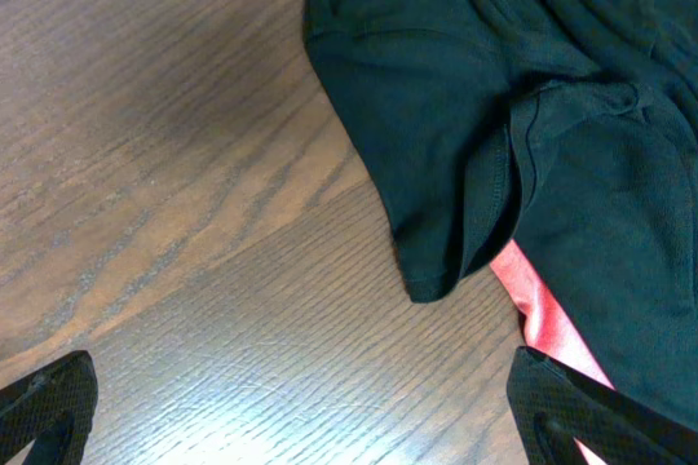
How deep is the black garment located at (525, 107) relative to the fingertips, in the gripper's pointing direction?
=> 17.2cm along the approach axis.
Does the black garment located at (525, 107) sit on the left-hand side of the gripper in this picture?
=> no
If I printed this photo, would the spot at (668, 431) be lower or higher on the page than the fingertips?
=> The spot at (668, 431) is lower in the photo.
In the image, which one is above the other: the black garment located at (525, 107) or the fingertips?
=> The black garment located at (525, 107) appears above the fingertips in the image.
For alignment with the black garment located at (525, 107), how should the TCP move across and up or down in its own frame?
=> The gripper should go 12.7cm to the right and 3.7cm up.
